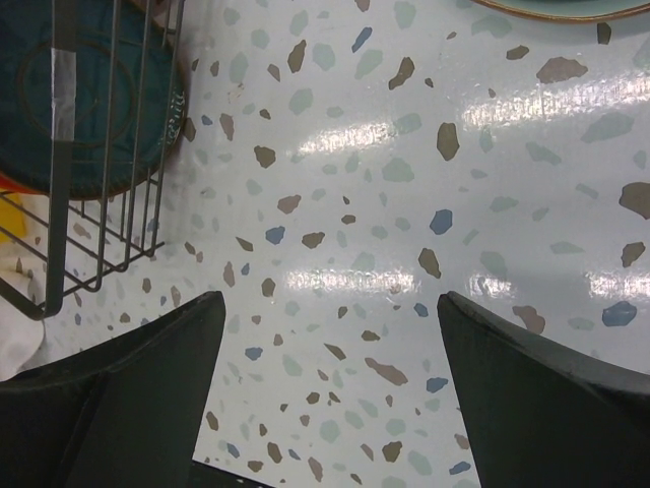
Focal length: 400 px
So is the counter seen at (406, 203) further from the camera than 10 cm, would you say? yes
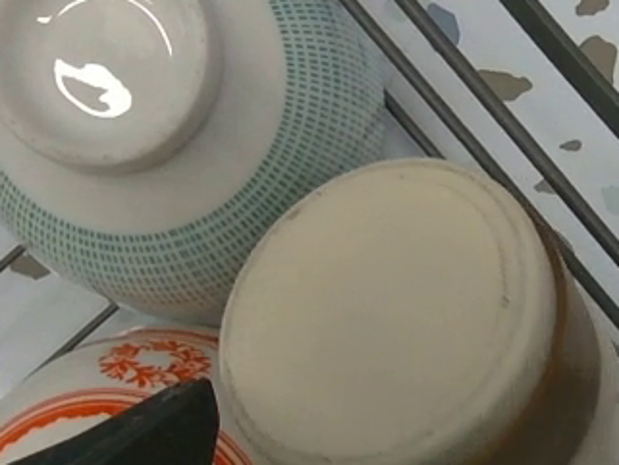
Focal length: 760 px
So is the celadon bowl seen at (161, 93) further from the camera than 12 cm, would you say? yes
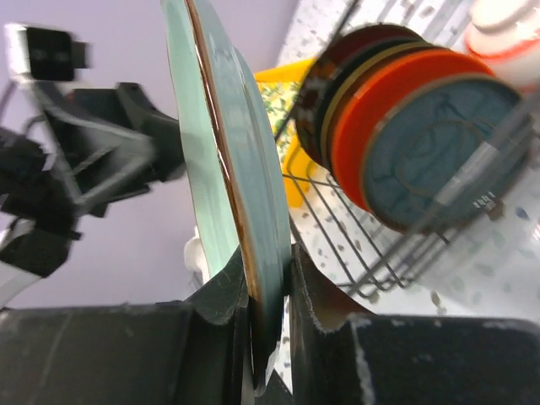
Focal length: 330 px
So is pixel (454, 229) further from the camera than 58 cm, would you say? no
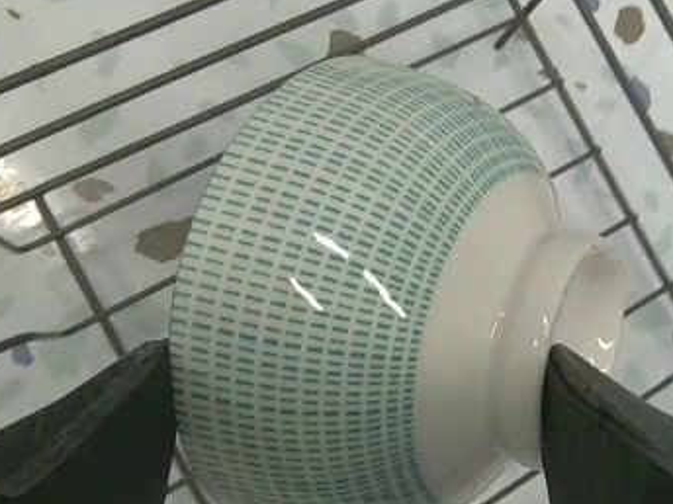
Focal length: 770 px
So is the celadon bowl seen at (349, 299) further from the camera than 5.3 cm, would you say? yes
